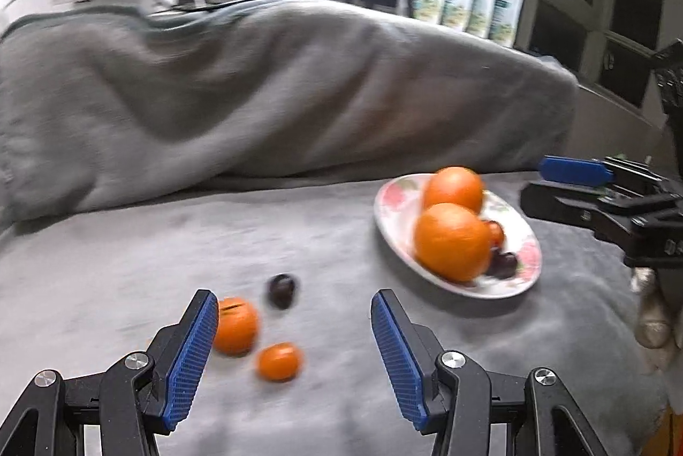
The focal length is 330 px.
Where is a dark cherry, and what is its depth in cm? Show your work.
Position in the image: (282, 291)
Opposite edges: (279, 310), (283, 273)
Size in the image = √((283 − 279)² + (310 − 273)²) = 37 px
True size ≈ 2.8 cm
Distance from the camera = focal length × true size / size in the image = 330 × 2.8 / 37 = 25.0 cm
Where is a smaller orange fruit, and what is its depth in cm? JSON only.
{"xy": [278, 362], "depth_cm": 18.6}
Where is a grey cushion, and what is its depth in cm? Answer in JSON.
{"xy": [97, 263], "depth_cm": 24.8}
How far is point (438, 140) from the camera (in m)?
0.387
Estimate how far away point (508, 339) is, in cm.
21.4
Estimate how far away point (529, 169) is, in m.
0.462
